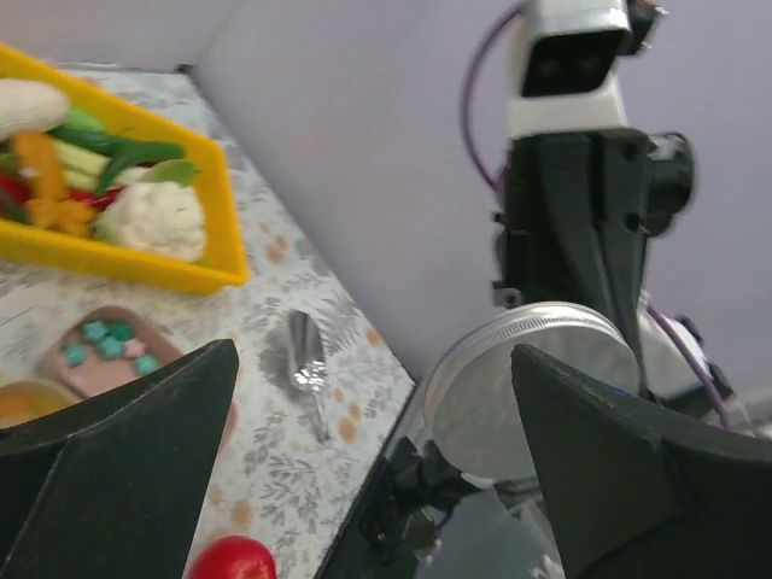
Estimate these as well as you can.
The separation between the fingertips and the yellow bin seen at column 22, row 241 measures 0.441 meters.
